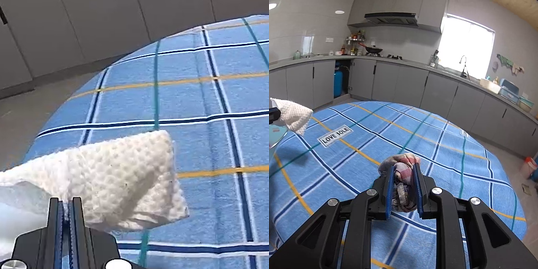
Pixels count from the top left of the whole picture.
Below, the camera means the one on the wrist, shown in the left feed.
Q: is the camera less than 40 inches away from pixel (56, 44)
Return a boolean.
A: False
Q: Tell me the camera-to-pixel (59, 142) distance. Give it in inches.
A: About 13.7 inches from the camera.
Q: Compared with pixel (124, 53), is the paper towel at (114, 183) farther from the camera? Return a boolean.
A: False
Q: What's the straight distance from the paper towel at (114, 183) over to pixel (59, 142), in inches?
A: approx 8.8 inches
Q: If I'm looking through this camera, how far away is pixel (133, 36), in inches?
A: 71.8 inches or so.
